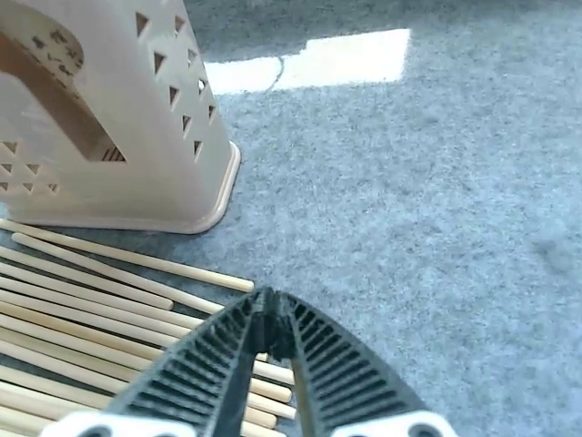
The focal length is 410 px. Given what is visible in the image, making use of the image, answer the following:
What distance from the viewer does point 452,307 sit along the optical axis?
18.9 centimetres

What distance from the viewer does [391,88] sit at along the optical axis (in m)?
0.282

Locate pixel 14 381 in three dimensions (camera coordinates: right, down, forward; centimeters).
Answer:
(-13.4, 7.6, 19.1)

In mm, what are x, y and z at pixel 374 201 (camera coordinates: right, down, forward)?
(41, -10, 229)

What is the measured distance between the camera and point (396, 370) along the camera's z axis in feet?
0.582

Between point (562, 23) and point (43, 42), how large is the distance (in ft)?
1.094

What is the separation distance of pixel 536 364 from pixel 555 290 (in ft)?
0.121

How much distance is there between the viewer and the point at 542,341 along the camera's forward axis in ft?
0.576

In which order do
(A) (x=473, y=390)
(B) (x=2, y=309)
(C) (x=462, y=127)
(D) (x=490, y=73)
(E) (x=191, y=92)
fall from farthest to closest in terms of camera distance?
1. (D) (x=490, y=73)
2. (C) (x=462, y=127)
3. (B) (x=2, y=309)
4. (E) (x=191, y=92)
5. (A) (x=473, y=390)

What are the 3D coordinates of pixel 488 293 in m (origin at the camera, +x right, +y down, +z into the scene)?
(0.087, 0.035, 0.191)

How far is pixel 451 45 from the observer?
0.986 feet

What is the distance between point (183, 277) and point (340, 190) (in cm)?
9.9

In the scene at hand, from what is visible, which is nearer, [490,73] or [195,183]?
[195,183]

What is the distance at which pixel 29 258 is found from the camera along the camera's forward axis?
0.231 m

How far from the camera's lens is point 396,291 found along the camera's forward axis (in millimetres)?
197

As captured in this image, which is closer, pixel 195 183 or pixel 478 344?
pixel 478 344

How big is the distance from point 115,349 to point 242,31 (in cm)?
26.9

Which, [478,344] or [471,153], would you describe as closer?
[478,344]

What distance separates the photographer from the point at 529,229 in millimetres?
207

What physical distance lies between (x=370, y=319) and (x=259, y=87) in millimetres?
190

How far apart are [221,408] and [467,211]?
17.6 cm

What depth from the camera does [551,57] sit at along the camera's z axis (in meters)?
0.280

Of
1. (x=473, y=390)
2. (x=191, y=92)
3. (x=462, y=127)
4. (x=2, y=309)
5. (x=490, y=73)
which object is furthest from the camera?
(x=490, y=73)
